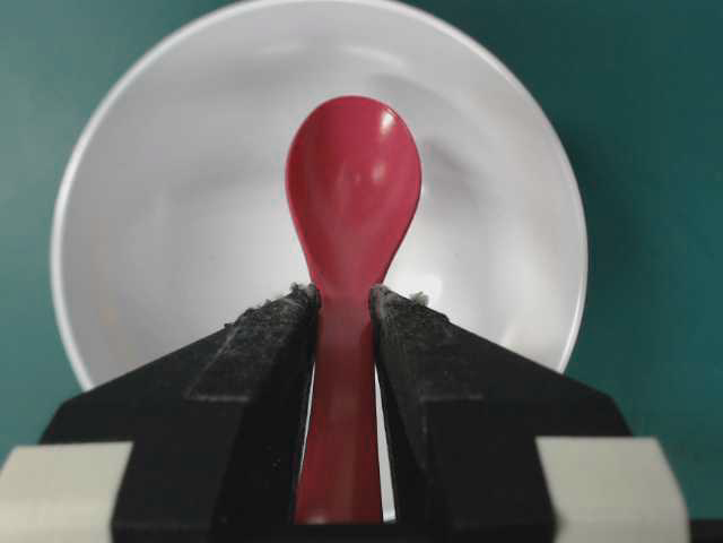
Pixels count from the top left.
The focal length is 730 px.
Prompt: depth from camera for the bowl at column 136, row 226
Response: roughly 24.1 centimeters

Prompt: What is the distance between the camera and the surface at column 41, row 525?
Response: roughly 6.6 centimeters

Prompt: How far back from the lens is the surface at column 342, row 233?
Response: roughly 17.3 centimeters

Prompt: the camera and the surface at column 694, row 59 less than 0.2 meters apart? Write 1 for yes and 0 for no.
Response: 0

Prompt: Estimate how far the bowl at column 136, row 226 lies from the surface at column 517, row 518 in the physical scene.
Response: roughly 19.4 centimeters

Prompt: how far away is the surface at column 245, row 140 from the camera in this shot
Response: roughly 25.6 centimeters

